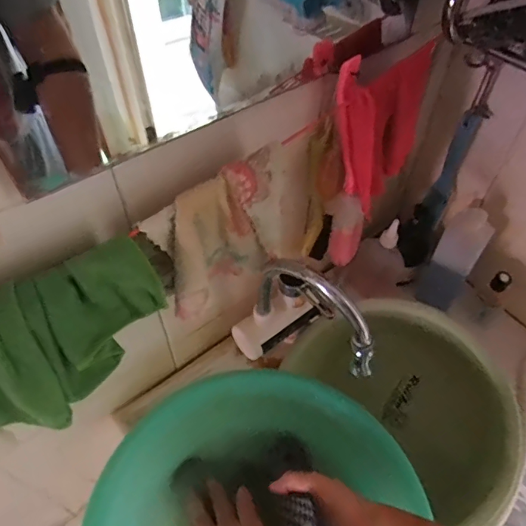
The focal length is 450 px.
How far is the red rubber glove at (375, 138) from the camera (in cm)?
56.3
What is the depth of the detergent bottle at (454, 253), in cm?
70.5
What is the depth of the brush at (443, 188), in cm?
69.5
